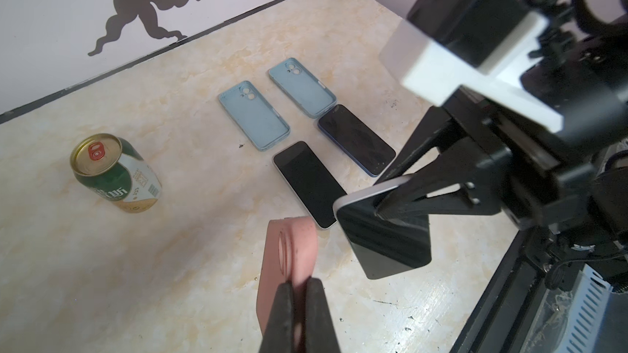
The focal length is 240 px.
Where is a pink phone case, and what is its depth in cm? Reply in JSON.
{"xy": [288, 248], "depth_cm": 9.7}
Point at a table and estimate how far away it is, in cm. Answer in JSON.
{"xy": [55, 290], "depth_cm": 31.5}
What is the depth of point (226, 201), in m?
0.390
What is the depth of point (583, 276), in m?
0.372
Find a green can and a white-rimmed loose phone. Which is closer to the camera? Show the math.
Green can: at (116, 173), depth ≈ 28.6 cm
White-rimmed loose phone: at (309, 182), depth ≈ 40.8 cm
Depths: 28.6 < 40.8
Answer: green can
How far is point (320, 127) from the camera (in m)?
0.465
